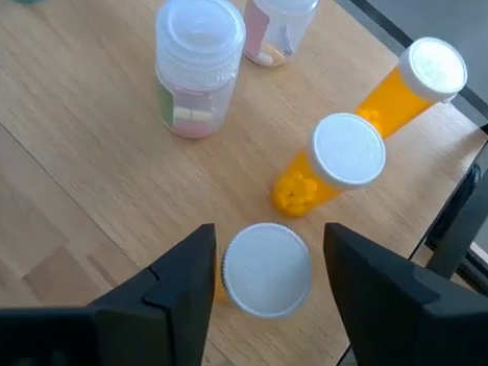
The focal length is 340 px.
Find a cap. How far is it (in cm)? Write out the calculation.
Location: (432, 65)
Opposite edges: (410, 46), (457, 93)
Apparent span = √((457 − 410)² + (93 − 46)²) = 66 px
Real span ≈ 2.7 cm
Distance from the camera = focal length × real span ÷ apparent span = 340 × 2.7 ÷ 66 = 13.9 cm
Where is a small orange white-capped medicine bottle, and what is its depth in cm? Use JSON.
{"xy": [339, 163], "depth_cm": 11.1}
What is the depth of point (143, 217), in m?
0.15
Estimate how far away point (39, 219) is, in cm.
28.0
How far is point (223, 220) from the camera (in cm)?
16.0
